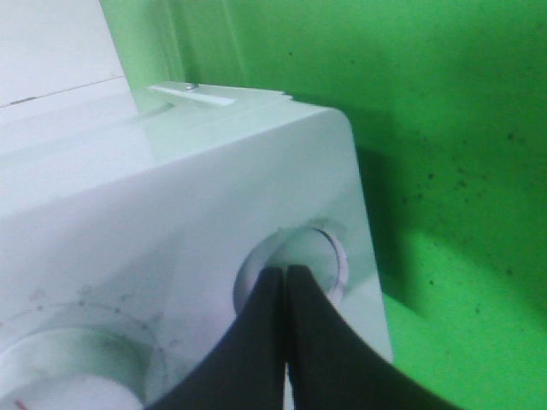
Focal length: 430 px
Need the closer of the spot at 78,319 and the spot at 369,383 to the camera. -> The spot at 369,383 sits closer.
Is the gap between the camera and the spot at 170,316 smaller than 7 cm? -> nope
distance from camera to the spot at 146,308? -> The depth is 10.6 cm.
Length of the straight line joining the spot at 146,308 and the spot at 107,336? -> Estimated: 1.1 cm.
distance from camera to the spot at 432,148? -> 11.2 cm or so.
